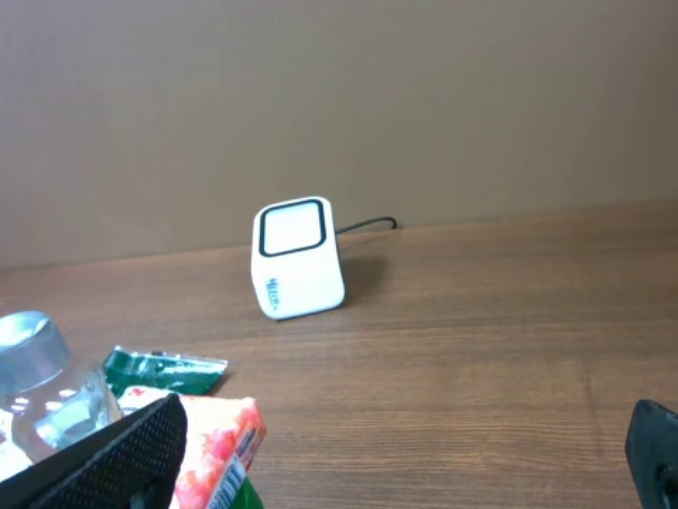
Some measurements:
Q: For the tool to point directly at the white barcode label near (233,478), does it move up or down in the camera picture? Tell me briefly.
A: Move the hand down.
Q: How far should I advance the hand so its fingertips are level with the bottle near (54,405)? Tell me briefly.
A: That'd be 3.4 in.
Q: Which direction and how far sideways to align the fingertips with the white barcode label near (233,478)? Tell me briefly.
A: Estimate: 2.9 in to the left.
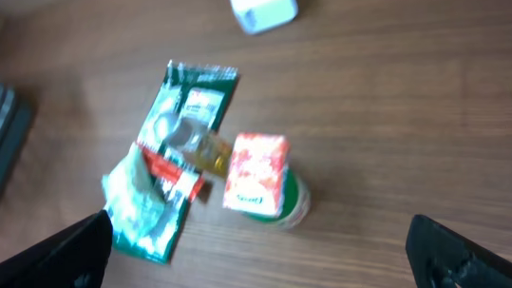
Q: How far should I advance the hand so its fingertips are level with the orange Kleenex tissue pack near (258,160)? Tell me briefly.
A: That'd be 7.1 in.
